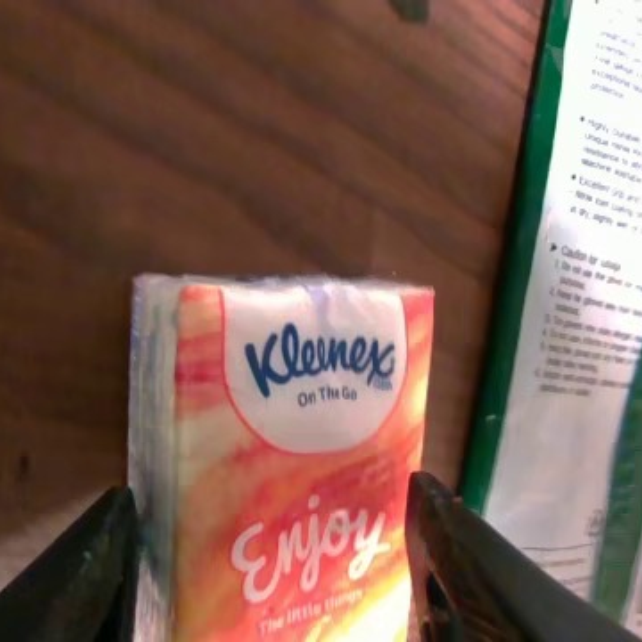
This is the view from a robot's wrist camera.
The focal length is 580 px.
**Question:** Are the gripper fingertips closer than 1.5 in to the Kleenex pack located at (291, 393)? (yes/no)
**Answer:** Yes.

